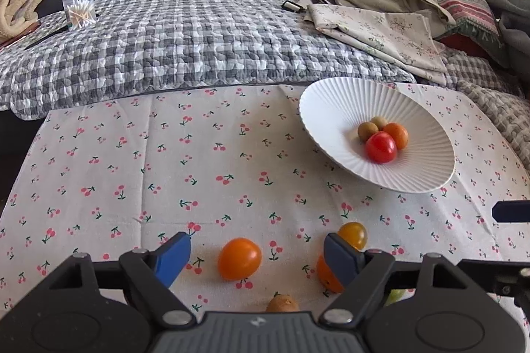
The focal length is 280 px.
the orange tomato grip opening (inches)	1.4
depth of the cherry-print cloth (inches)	12.1
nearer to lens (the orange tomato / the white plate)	orange tomato
